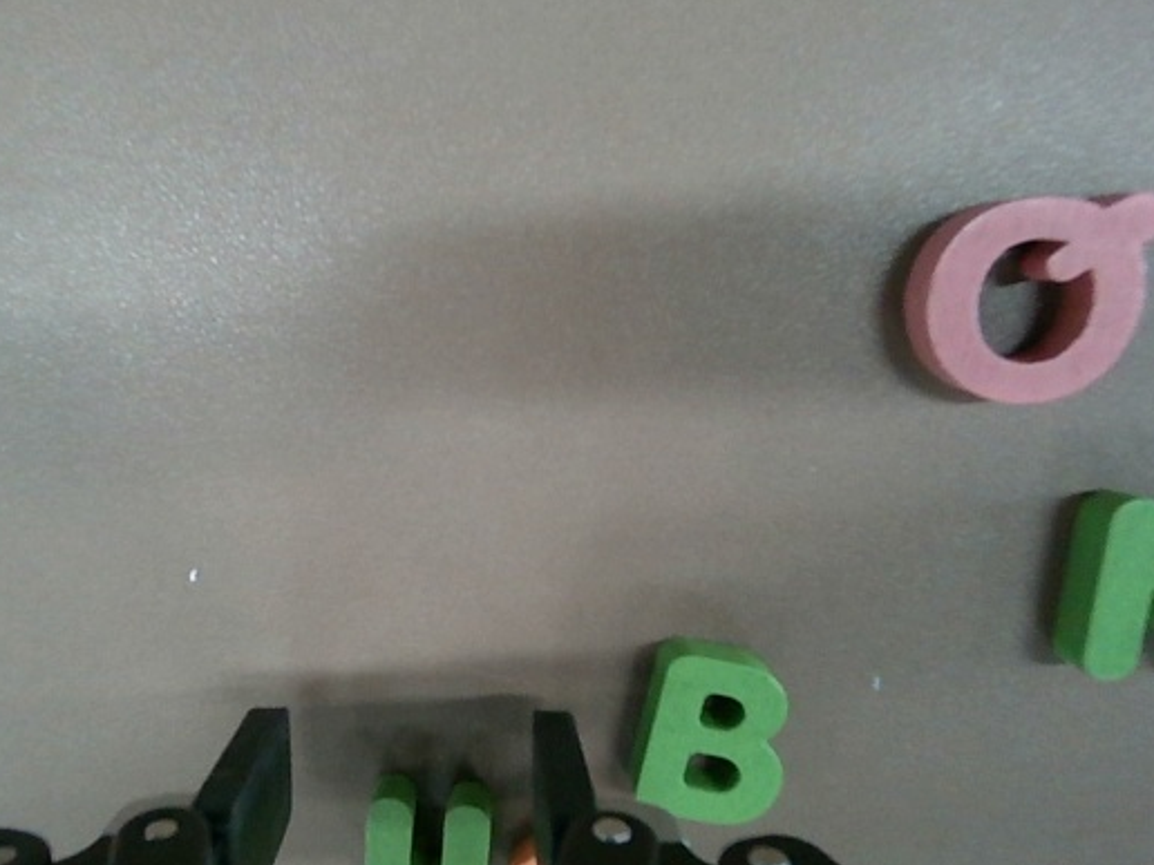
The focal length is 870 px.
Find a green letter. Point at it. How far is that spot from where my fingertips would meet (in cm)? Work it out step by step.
Where the fingertips would meet: pixel (406, 788), depth ≈ 16.4 cm
Green letter: pixel (1117, 573), depth ≈ 14.1 cm
Ahead = object depth - fingertip depth = 14.1 - 16.4 = -2.3 cm
Right of the fingertips ≈ 11.8 cm
Down from the fingertips ≈ -4.4 cm
Distance = √(ahead² + right² + down²) = √((-2.3)² + 11.8² + (-4.4)²) = 12.8 cm
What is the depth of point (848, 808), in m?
0.16
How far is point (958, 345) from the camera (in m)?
0.14
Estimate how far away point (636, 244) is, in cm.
14.4
